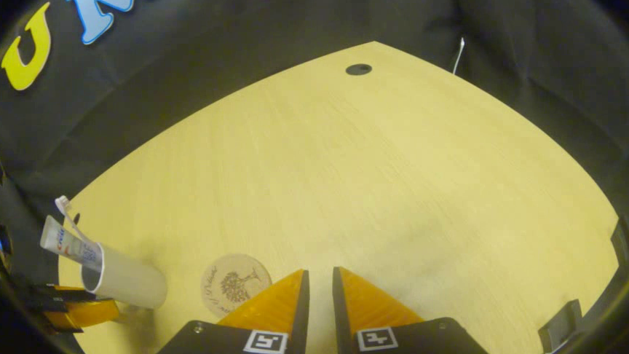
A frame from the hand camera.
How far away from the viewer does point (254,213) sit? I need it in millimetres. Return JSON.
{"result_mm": 261}
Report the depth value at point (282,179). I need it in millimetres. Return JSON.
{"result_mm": 283}
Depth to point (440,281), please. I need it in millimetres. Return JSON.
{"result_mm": 159}
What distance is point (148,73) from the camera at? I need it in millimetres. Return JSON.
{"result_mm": 379}
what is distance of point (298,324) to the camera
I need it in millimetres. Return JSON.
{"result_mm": 85}
